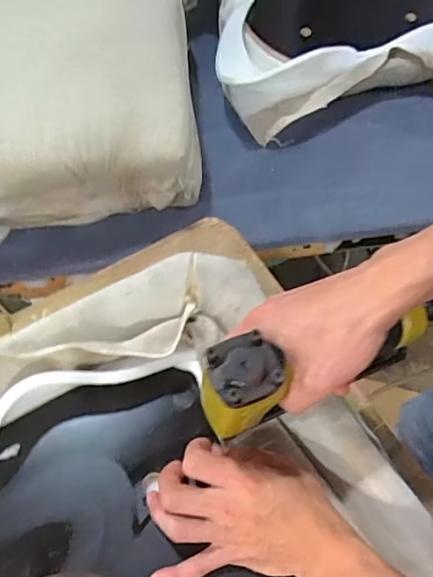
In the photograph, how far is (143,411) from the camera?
1.433 feet

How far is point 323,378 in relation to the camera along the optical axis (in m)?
0.324

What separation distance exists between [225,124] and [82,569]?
2.827 feet

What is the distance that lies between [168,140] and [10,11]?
309mm

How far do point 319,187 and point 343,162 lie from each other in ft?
0.257

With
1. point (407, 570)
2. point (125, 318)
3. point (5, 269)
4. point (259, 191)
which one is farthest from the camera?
point (259, 191)

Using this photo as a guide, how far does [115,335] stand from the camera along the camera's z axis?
46.4 cm

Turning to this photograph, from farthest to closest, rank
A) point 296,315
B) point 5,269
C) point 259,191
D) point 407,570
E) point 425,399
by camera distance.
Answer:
1. point 259,191
2. point 5,269
3. point 425,399
4. point 407,570
5. point 296,315

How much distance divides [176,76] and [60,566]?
74.6 centimetres

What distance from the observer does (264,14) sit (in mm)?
1109

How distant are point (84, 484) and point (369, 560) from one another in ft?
0.766

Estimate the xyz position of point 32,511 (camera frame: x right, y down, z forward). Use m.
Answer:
(-0.155, 0.187, 0.399)

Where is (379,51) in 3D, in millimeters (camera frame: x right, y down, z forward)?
(301, -426, 1054)

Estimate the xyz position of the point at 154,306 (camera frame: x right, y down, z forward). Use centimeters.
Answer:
(-5.8, 1.9, 47.9)

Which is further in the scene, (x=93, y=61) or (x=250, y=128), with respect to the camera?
(x=250, y=128)

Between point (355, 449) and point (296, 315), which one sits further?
point (355, 449)

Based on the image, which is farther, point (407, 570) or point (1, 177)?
point (1, 177)

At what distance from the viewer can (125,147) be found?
0.782 m

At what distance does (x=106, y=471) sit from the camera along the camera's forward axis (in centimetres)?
41.4

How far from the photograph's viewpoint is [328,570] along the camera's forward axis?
33.3 centimetres

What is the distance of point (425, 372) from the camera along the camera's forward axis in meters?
1.047

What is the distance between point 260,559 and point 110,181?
683 millimetres

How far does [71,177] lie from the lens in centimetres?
79.5
